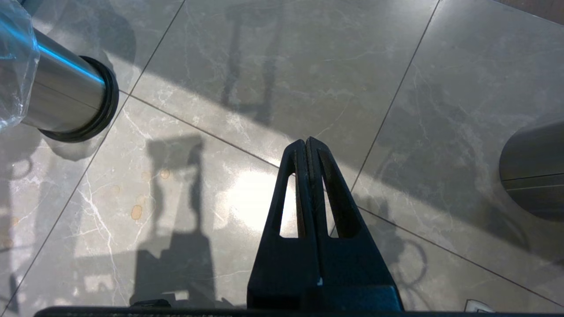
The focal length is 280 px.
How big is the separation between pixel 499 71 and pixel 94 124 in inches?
37.87

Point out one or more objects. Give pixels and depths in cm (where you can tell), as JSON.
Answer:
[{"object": "black base ring", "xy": [109, 110]}, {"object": "larger steel cylinder", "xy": [536, 167], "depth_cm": 53.0}]

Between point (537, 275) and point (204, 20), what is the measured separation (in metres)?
0.953

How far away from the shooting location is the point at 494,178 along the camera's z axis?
0.613 m

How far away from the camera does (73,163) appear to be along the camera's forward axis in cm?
68.6

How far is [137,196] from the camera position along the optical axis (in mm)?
664

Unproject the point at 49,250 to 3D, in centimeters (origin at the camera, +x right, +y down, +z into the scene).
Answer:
(-55.0, 21.2, 66.1)

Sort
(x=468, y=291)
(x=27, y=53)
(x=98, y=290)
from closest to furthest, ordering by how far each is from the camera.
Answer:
(x=27, y=53)
(x=468, y=291)
(x=98, y=290)

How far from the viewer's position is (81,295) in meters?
0.640

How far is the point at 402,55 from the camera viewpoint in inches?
26.15

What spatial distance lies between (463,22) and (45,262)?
114.5cm

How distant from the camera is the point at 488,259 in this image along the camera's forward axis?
59.1 cm

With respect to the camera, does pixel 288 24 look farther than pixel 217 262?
Yes

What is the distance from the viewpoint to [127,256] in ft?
2.119

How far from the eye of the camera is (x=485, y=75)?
0.644 meters

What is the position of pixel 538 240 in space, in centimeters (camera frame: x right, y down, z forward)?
(54.6, 16.9, 59.0)

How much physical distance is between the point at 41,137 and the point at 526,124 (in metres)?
1.161

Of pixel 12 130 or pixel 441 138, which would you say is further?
pixel 12 130
